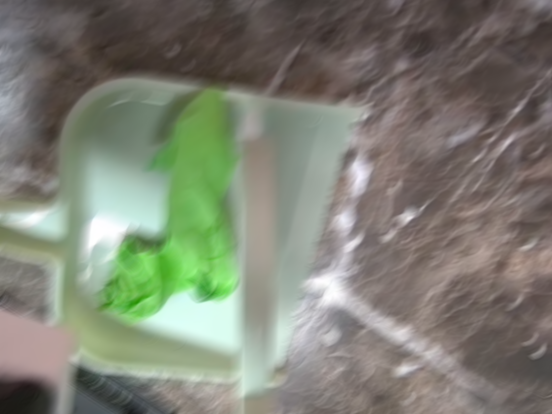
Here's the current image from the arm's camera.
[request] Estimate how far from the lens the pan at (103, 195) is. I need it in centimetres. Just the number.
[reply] 21.0
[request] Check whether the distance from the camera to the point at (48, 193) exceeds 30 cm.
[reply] nope
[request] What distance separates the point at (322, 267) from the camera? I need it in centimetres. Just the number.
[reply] 23.3
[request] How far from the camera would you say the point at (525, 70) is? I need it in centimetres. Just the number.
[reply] 20.8
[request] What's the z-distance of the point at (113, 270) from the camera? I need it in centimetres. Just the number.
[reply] 21.0
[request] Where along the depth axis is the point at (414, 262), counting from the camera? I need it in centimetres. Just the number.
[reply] 23.0
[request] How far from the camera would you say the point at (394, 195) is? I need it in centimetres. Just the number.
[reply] 22.3
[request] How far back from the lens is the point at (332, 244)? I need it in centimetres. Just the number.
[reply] 23.0
